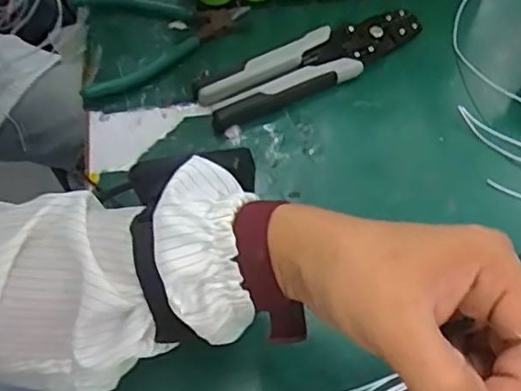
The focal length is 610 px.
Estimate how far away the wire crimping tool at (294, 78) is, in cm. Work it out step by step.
Edges: (200, 105), (415, 15)
True span across the view ≈ 18.8 cm
Apparent span = √((415 − 200)² + (105 − 15)²) = 233 px
Depth = focal length × true span ÷ apparent span = 610 × 18.8 ÷ 233 = 49.2 cm
